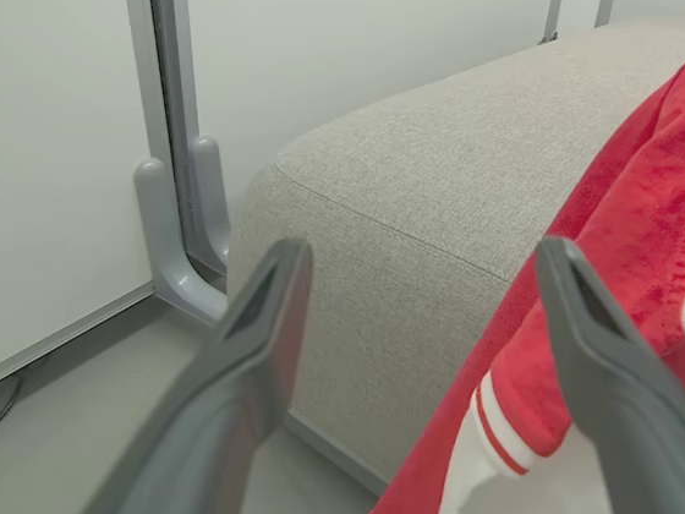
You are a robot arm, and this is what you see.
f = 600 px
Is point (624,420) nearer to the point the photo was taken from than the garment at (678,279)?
yes
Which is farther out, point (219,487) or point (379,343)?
point (379,343)
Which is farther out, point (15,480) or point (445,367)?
point (15,480)
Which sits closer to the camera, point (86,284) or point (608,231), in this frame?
point (608,231)
